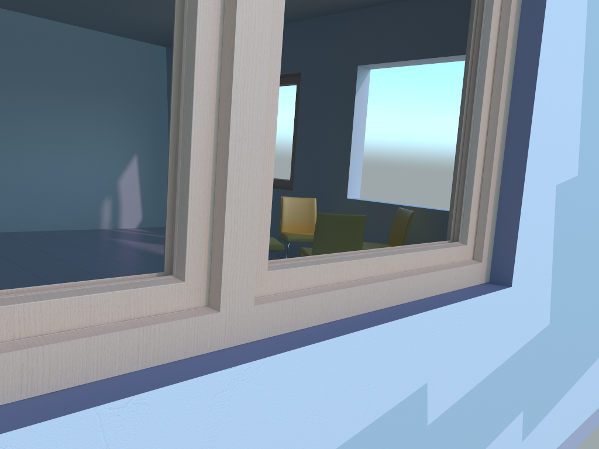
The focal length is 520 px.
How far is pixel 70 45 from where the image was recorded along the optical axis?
6341mm

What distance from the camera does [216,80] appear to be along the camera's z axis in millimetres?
784

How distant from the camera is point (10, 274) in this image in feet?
13.3

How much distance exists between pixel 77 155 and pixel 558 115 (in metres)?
6.01

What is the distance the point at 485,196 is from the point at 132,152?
6.19m

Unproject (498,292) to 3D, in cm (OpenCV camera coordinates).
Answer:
(54, 18, 141)

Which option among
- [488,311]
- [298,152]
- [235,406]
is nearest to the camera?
[235,406]

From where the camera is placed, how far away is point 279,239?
4.89m

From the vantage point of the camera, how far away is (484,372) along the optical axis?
141cm

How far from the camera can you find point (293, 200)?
193 inches

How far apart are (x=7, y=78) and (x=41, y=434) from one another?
250 inches

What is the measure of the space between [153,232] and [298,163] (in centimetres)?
232

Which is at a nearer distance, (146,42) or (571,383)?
(571,383)

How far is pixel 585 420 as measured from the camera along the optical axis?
2.25 meters

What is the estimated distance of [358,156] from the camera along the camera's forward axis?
511 centimetres

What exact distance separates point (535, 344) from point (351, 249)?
2003 millimetres

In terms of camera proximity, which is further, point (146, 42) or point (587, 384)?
point (146, 42)

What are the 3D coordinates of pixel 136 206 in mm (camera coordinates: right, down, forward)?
(-2191, -247, 6952)

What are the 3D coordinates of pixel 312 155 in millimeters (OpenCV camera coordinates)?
(130, -719, 5381)

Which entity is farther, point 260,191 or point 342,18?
point 342,18

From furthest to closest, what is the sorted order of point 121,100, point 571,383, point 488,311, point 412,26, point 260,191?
point 121,100 > point 412,26 > point 571,383 > point 488,311 > point 260,191

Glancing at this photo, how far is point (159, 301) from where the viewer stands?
764mm

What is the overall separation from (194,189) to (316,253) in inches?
112
